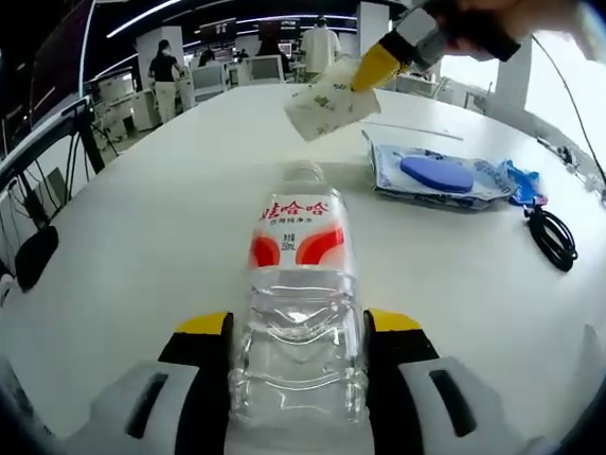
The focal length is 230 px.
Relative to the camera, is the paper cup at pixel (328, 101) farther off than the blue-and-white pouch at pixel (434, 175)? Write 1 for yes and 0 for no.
0
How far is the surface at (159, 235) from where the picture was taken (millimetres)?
around 175 mm
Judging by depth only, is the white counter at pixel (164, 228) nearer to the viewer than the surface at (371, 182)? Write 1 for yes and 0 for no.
1
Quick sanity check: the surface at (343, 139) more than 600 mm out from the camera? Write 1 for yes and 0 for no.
0
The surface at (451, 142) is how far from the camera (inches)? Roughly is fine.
around 14 in
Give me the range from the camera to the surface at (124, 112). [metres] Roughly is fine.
around 2.66 m
